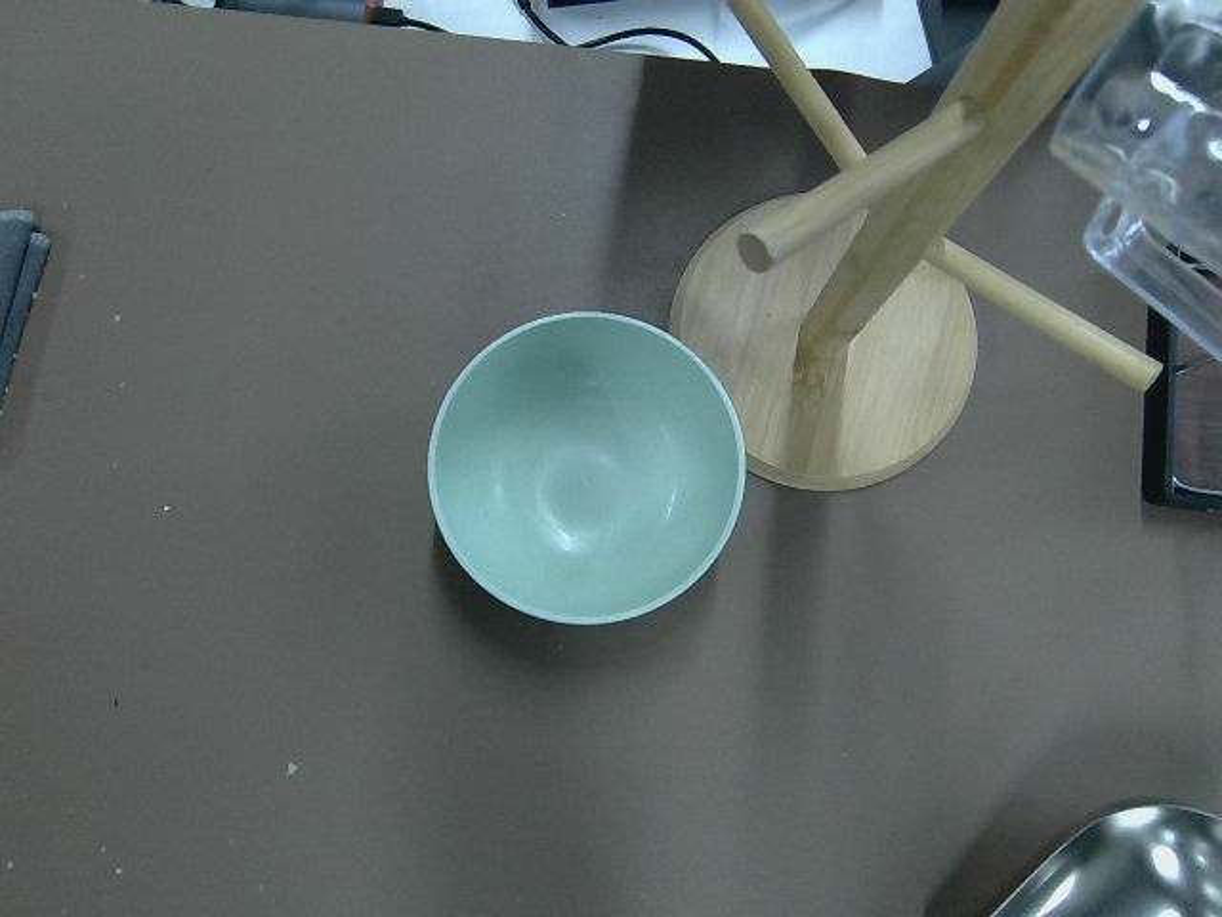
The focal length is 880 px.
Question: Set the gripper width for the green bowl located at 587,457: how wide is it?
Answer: About 134 mm.

